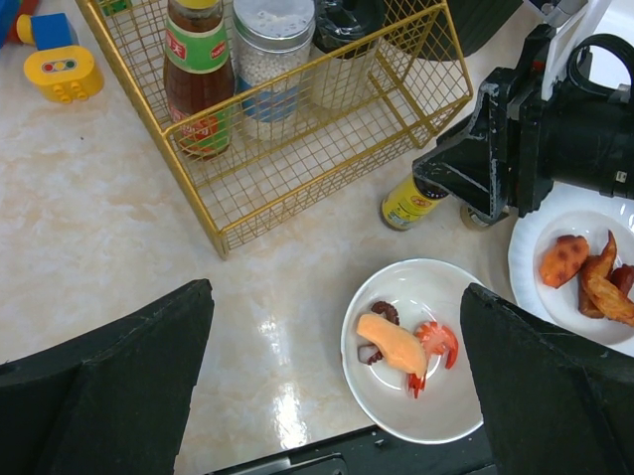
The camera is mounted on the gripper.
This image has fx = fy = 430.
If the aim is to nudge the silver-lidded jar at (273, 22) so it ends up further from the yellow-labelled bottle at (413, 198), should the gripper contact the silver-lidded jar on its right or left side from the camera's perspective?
right
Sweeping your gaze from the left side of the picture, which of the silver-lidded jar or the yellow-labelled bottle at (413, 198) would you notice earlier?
the silver-lidded jar
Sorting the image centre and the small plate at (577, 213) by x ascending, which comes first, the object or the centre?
the centre
